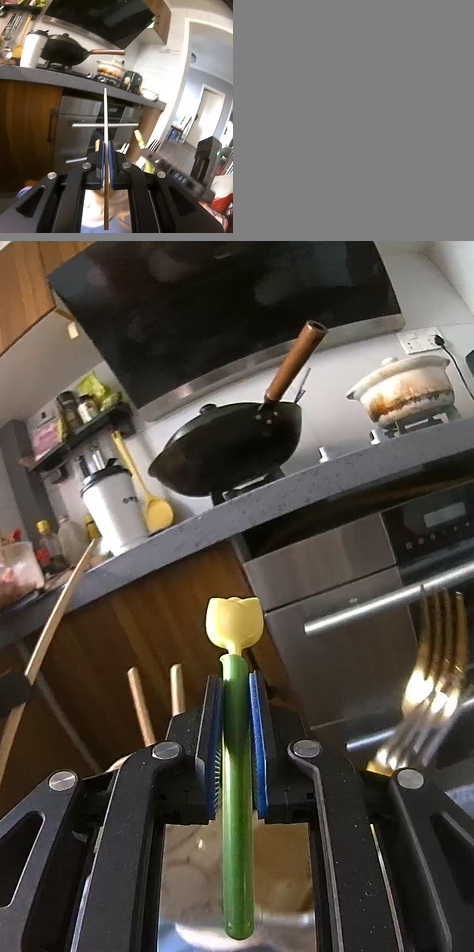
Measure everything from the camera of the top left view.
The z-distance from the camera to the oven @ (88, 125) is 47.9 centimeters.
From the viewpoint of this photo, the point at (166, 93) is 109.7 centimeters away.
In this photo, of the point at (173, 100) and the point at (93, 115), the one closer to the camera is the point at (93, 115).
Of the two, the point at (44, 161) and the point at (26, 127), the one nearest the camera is the point at (26, 127).
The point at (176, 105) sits 112.9 centimeters from the camera.
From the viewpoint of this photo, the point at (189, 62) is 101.9 centimeters away.
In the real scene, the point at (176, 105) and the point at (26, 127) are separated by 132.3 centimeters, point to point.
